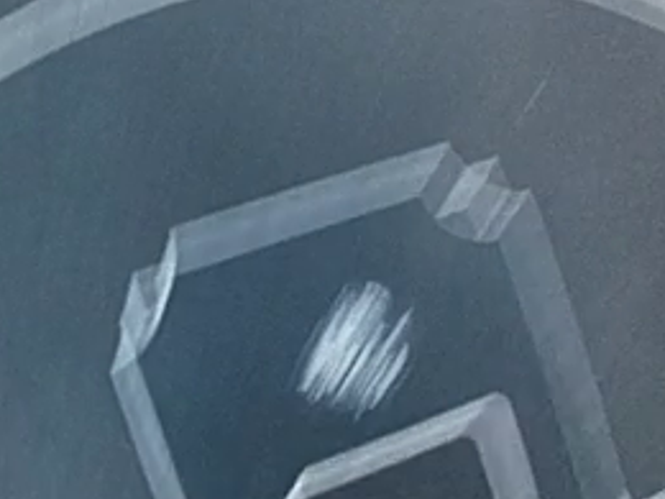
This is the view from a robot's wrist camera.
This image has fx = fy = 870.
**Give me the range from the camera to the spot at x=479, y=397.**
It's roughly 17.2 centimeters from the lens.

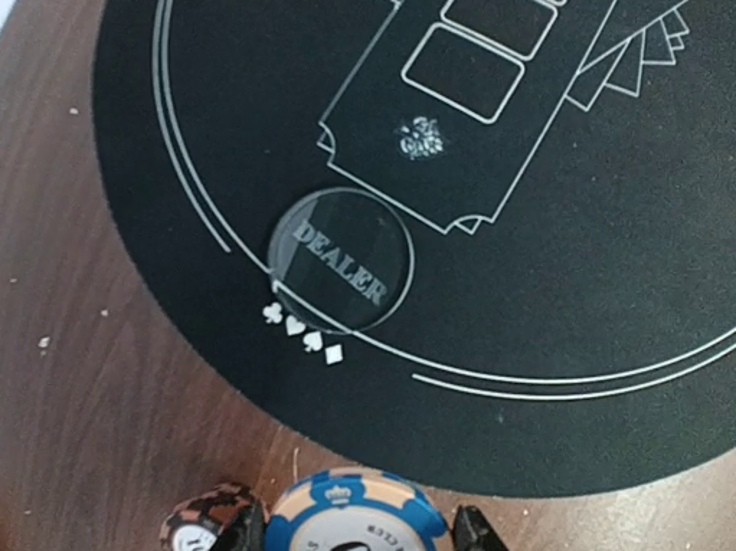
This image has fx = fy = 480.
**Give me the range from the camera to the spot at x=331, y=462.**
It's roughly 20.6 centimeters from the lens.

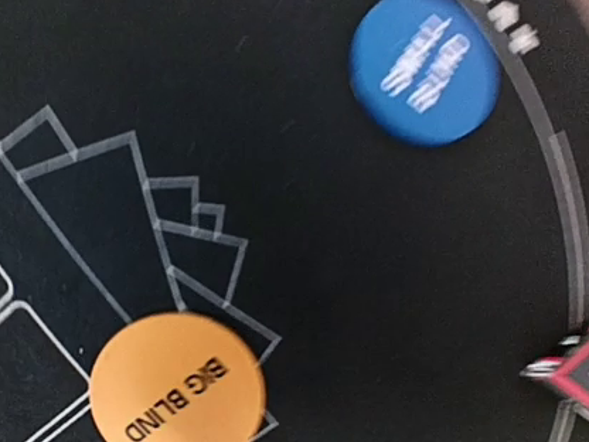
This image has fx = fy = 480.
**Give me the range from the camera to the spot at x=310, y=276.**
It's roughly 13.5 centimeters from the lens.

